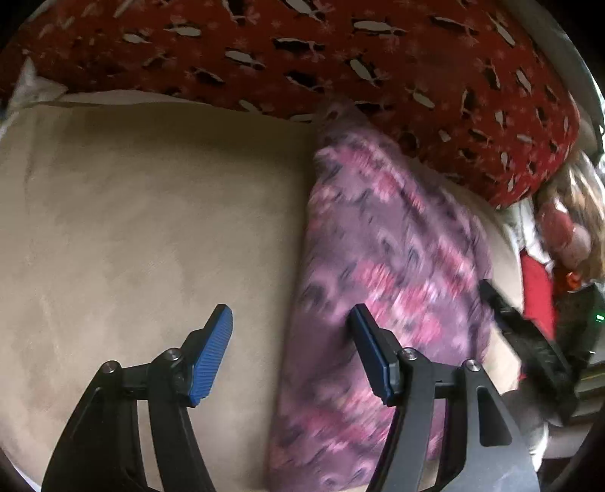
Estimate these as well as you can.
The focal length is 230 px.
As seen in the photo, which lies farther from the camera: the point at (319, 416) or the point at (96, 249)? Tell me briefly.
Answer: The point at (96, 249) is further.
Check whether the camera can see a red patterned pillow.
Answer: yes
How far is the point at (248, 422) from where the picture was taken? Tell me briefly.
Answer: Somewhere near 134 millimetres.
